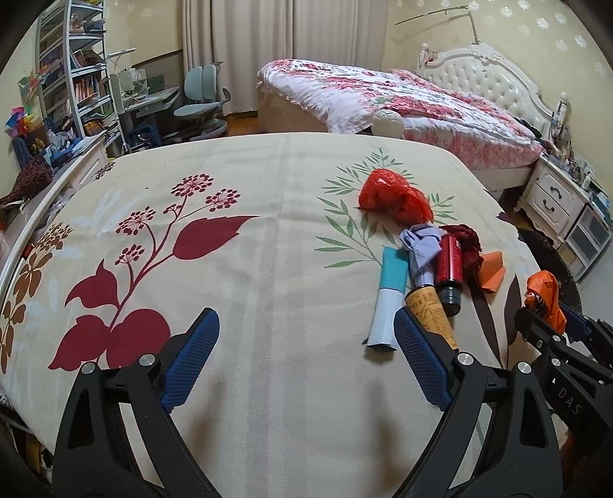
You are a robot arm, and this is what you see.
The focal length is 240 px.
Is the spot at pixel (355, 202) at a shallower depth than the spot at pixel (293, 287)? No
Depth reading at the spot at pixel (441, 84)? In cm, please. ~188 cm
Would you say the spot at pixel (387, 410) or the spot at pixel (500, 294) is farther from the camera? The spot at pixel (500, 294)
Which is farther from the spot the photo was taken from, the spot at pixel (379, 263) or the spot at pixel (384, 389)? The spot at pixel (379, 263)
